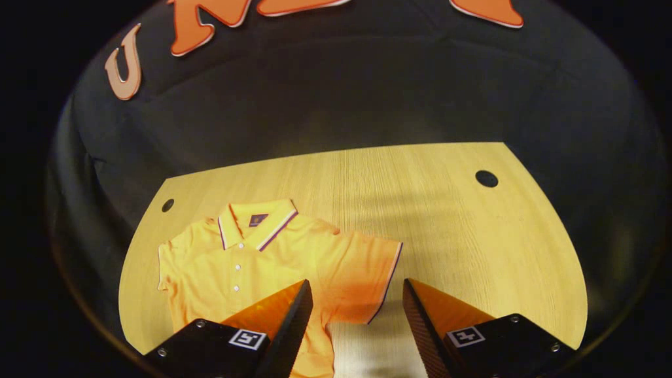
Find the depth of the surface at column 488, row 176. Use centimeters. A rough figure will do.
about 35 centimeters

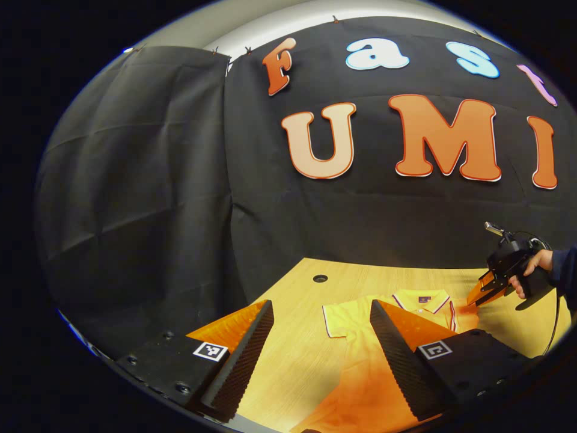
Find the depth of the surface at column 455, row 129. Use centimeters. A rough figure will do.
about 35 centimeters

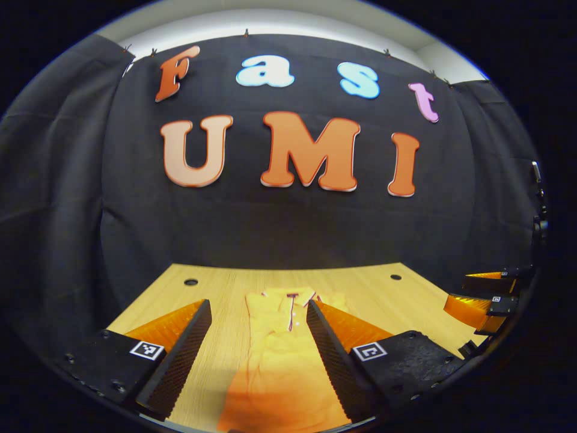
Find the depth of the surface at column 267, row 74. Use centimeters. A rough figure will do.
about 55 centimeters

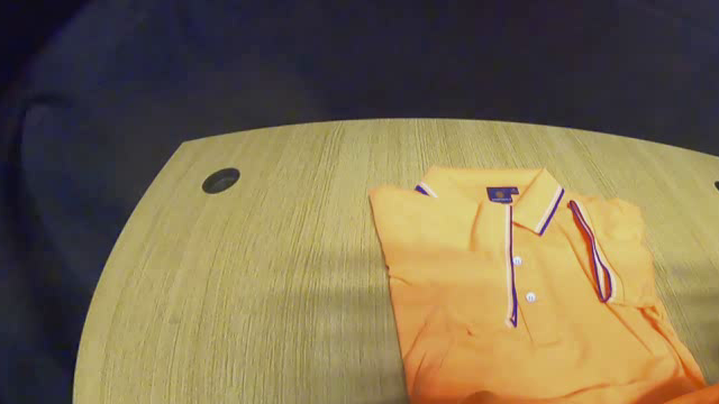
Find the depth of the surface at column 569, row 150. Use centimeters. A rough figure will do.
about 50 centimeters

